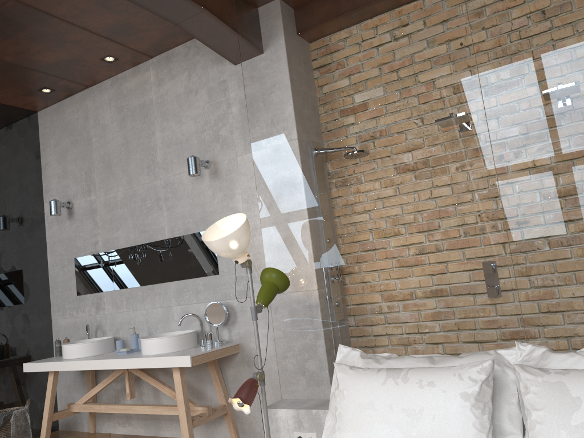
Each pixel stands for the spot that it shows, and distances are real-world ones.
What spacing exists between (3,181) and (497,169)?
15.4 ft

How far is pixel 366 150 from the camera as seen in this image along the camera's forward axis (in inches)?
111

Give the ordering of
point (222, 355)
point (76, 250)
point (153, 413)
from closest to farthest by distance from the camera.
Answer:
point (222, 355) → point (153, 413) → point (76, 250)

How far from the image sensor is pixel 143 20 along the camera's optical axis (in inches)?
157

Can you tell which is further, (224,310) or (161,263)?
(161,263)

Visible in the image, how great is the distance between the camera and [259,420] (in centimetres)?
387

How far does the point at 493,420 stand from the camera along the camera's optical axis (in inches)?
80.8

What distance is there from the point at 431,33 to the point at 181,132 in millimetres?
2456

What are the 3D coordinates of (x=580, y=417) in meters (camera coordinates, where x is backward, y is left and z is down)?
(-1.73, -0.99, 0.68)

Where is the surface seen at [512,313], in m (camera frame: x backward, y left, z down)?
(-2.40, -1.05, 0.45)

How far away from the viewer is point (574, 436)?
1708mm

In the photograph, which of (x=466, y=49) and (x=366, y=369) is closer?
(x=366, y=369)

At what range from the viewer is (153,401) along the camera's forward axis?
4462 mm

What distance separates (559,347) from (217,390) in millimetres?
2609

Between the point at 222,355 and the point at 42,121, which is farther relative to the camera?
the point at 42,121

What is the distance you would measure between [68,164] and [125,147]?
0.86m

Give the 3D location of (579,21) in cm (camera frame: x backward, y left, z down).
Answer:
(-230, -131, -90)

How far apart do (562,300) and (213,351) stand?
2.39 metres

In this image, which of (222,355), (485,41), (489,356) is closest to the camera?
(489,356)

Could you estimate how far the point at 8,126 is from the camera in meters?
5.22

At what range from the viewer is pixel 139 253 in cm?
461

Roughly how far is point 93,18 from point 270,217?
2.20m

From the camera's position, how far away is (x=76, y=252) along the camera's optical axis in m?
5.10
